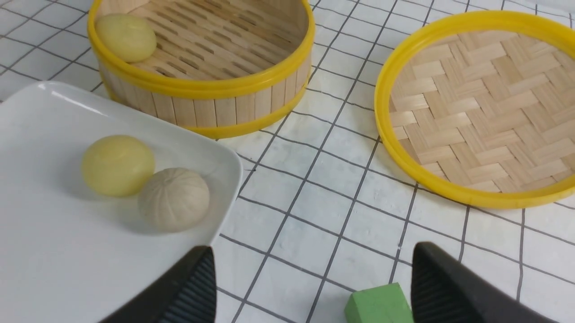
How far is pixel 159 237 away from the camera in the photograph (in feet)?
1.057

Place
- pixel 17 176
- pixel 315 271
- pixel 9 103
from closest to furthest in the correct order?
pixel 315 271 → pixel 17 176 → pixel 9 103

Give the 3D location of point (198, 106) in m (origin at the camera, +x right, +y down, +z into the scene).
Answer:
(-0.087, -0.056, 0.364)

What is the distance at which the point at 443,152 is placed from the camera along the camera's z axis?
392 millimetres

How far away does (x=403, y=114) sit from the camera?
1.345ft

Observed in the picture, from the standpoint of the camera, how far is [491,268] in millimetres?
332

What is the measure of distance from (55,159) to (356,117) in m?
0.287

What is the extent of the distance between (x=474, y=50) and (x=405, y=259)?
0.241 m

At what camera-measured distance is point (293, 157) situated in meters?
0.389

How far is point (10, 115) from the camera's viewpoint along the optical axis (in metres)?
0.375

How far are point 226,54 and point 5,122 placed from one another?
0.217 meters

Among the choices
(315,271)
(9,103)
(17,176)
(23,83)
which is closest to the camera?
(315,271)

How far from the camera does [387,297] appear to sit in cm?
27.2

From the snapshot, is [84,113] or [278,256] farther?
[84,113]

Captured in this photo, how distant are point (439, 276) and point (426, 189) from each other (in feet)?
0.965

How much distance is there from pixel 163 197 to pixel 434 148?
0.828ft

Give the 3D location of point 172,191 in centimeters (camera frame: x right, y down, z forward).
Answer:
(-9.2, 1.6, 30.3)

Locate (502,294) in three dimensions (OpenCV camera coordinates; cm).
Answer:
(4.3, 2.6, 8.6)

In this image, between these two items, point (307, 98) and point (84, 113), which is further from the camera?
point (307, 98)

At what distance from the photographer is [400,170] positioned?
39.0cm

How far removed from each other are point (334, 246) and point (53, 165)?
0.828ft

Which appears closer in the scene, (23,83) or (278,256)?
(278,256)

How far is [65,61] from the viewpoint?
0.451 meters
